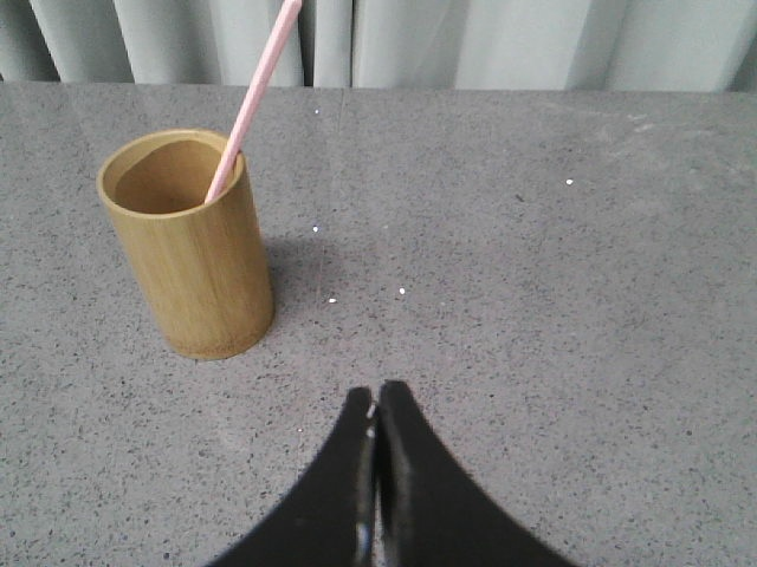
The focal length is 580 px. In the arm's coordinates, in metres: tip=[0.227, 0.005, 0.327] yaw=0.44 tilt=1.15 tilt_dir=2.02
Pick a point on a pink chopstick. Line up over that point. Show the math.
Pink chopstick: pixel (240, 129)
Where the gripper would land: below the image
Gap right in the image ≈ -0.079 m
Gap up in the image ≈ 0.223 m
Image right, in the arm's axes = (cos(yaw), sin(yaw)) = (cos(0.44), sin(0.44)) = (0.905, 0.426)
Image up, in the arm's axes = (-sin(yaw), cos(yaw)) = (-0.426, 0.905)
Move = gap right * image right + gap up * image up = -0.079 * (0.905, 0.426) + 0.223 * (-0.426, 0.905) = (-0.166, 0.168) m
Target = tip + move = (0.227, 0.005) + (-0.166, 0.168) = (0.061, 0.173) m
Distance to move = sqrt((-0.166)^2 + 0.168^2) = 0.236 m
Lined up to begin with (within 0.02 m)? 0.236 >= 0.02, so no
